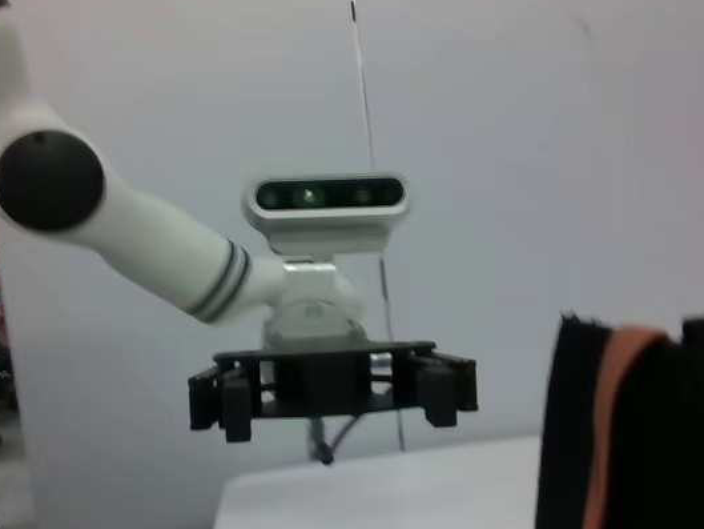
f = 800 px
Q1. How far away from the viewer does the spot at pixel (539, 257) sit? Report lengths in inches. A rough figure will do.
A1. 34

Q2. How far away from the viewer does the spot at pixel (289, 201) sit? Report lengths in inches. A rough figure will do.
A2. 21

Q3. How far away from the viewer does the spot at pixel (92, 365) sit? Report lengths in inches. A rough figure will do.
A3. 33

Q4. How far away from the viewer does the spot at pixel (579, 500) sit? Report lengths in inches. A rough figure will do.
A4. 14

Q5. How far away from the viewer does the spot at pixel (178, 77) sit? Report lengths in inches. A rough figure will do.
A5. 33

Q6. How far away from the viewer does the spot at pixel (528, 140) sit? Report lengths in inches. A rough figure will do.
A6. 34

